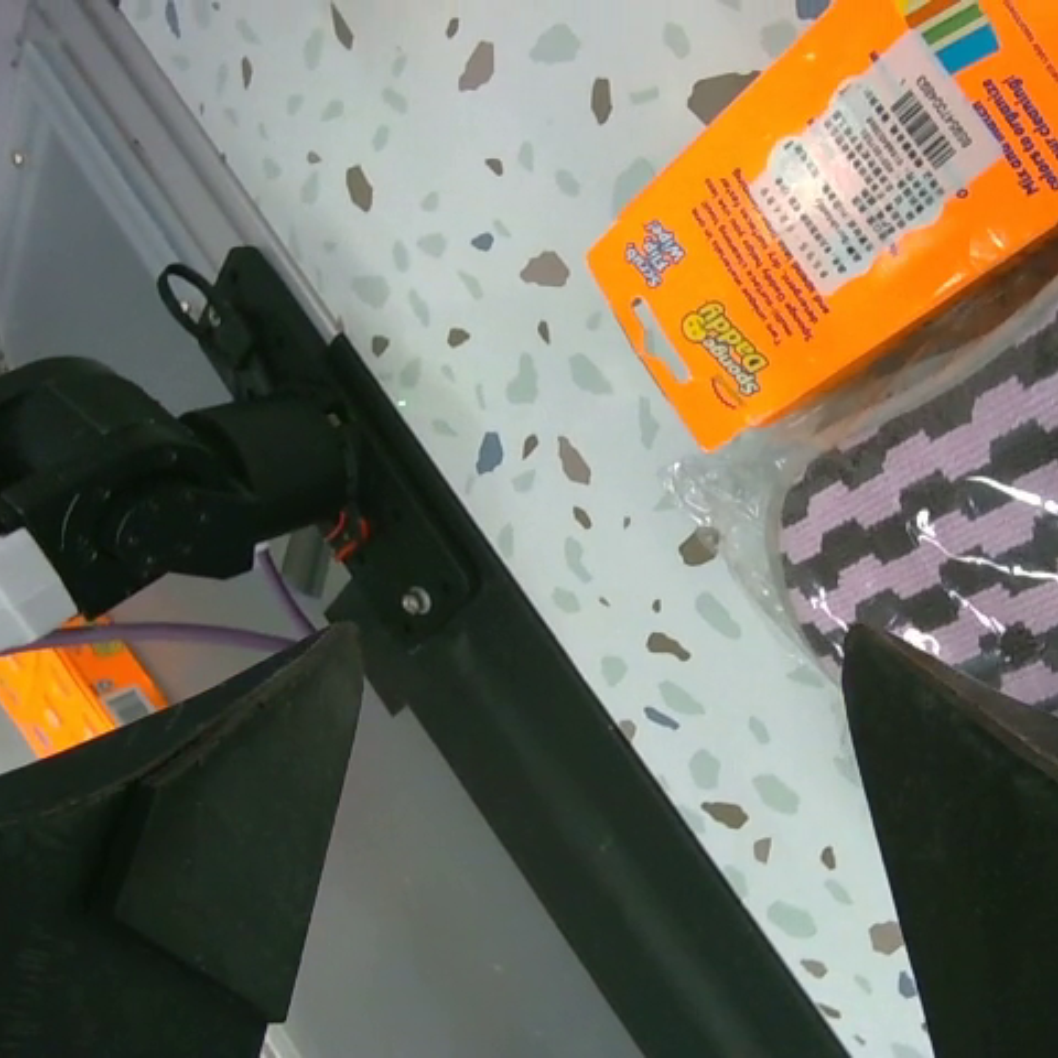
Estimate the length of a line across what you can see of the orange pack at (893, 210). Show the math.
True size: about 6.9 cm
Opposite edges: (784, 54), (954, 296)
Size in the image = sqrt((954 - 784)^2 + (296 - 54)^2) = 296 px
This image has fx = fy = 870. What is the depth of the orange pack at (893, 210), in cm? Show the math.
Distance from the camera = focal length * true size / size in the image = 870 * 6.9 / 296 = 20.3 cm
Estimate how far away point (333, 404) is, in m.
0.391
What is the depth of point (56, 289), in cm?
52.7
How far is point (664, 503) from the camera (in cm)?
32.0
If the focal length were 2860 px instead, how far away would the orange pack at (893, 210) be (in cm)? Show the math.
Distance from the camera = focal length * true size / size in the image = 2860 * 6.9 / 296 = 66.7 cm
